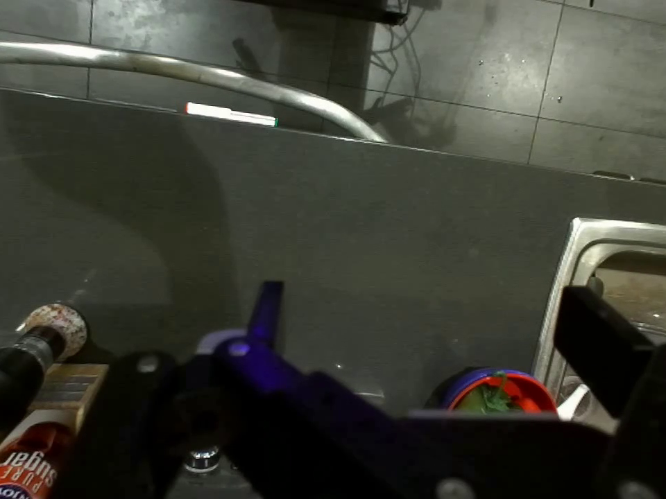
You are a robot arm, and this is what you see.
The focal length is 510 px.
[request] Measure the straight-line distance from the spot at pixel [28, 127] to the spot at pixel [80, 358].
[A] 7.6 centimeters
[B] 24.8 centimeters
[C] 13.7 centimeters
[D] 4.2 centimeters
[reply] [B] 24.8 centimeters
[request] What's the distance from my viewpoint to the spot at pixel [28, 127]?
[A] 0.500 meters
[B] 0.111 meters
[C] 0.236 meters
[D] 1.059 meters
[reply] [A] 0.500 meters
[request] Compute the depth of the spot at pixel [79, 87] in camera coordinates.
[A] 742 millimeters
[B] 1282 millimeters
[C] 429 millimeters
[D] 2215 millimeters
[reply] [B] 1282 millimeters
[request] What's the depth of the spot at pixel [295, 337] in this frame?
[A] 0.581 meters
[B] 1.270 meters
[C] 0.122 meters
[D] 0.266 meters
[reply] [A] 0.581 meters
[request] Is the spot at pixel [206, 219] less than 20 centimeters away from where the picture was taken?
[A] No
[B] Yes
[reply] [A] No
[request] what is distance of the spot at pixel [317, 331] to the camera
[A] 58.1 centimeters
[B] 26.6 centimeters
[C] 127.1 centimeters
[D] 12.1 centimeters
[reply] [A] 58.1 centimeters
